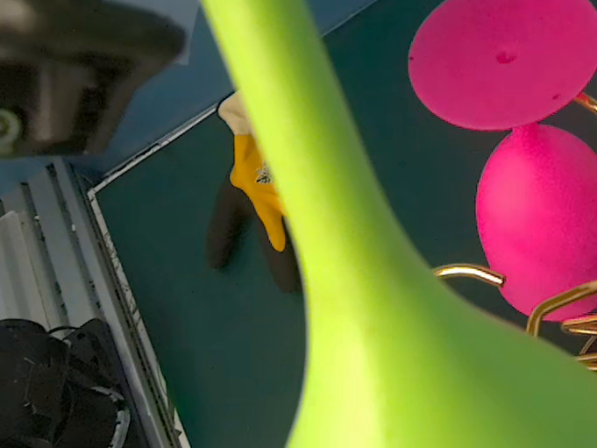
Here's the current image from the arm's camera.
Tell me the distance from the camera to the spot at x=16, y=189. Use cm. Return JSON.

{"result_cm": 80}

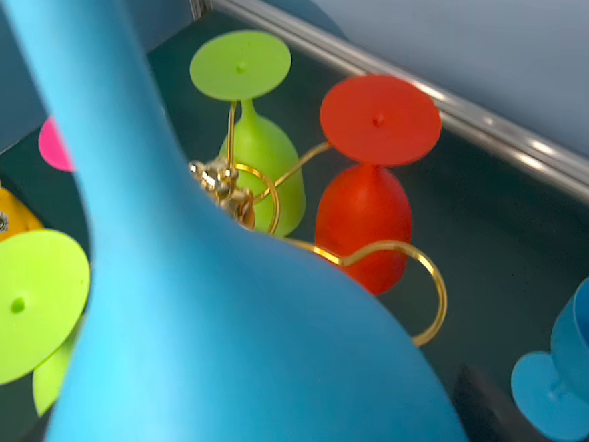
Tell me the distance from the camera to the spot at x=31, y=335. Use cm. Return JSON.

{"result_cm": 23}

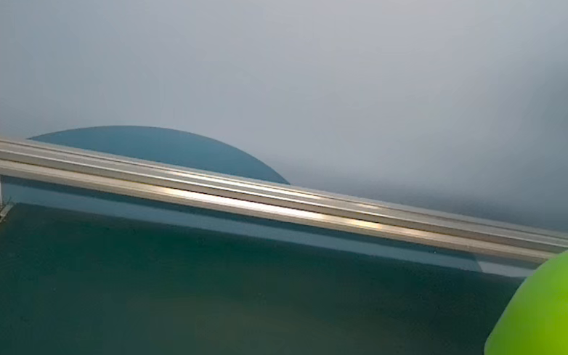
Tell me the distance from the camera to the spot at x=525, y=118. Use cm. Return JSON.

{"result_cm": 57}

